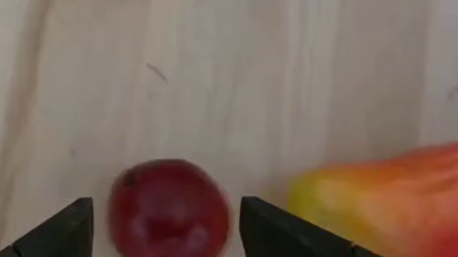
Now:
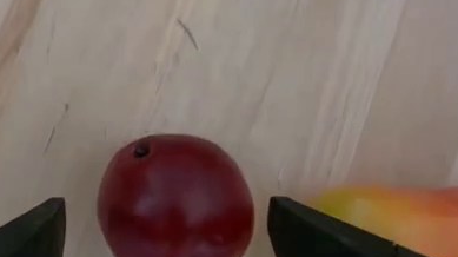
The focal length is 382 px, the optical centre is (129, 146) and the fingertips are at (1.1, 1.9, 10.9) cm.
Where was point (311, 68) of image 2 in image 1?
[269, 73]
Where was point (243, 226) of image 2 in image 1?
[220, 226]
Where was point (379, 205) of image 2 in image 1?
[341, 182]
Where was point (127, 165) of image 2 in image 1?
[122, 192]
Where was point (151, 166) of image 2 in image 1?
[139, 191]
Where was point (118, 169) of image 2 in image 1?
[116, 195]
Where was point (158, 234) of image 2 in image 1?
[153, 241]
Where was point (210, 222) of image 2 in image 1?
[192, 226]
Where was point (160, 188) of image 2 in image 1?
[149, 207]
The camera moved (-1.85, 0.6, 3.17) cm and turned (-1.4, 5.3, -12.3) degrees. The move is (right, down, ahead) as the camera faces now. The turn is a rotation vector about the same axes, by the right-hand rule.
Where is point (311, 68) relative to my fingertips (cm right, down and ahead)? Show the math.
Same point in image 1: (269, 73)
Lens distortion: small
Corrected for the turn = (269, 73) rotated by (1.4, -5.3, 12.3) degrees = (244, 93)
Disparity in x = 244 − 311 = -67 px
Pixels from centre = 244 − 129 = 115 px
Depth = (focal length × move right − pixels from centre × move ahead) / disparity = (382 × (-1.85) − 115 × 3.17) / (-67) = (-706.7 − 364.55) / (-67) = -1071.25 / (-67) = 16.0 cm
Right of the camera = (x − centre x) × depth / focal length = (311 − 129) × 16.0 / 382 = 7.6 cm
Down from the camera = (y − centre y) × depth / focal length = (68 − 146) × 16.0 / 382 = -3.3 cm
From the fingertips = (right, down, depth) − fingertips = (7.6, -3.3, 16.0) − (1.1, 1.9, 10.9) = (6.5, -5.2, 5.1) cm
Between the fingers? no
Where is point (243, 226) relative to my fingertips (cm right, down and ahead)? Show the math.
Same point in image 1: (220, 226)
Lens distortion: small
Corrected for the turn = (220, 226) rotated by (1.4, -5.3, 12.3) degrees = (166, 229)
Disparity in x = 166 − 243 = -77 px
Pixels from centre = 166 − 129 = 37 px
Depth = (focal length × move right − pixels from centre × move ahead) / disparity = (382 × (-1.85) − 37 × 3.17) / (-77) = (-706.7 − 117.29) / (-77) = -823.99 / (-77) = 10.7 cm
Right of the camera = (x − centre x) × depth / focal length = (243 − 129) × 10.7 / 382 = 3.2 cm
Down from the camera = (y − centre y) × depth / focal length = (226 − 146) × 10.7 / 382 = 2.2 cm
From the fingertips = (right, down, depth) − fingertips = (3.2, 2.2, 10.7) − (1.1, 1.9, 10.9) = (2.1, 0.3, -0.2) cm
Between the fingers? maybe
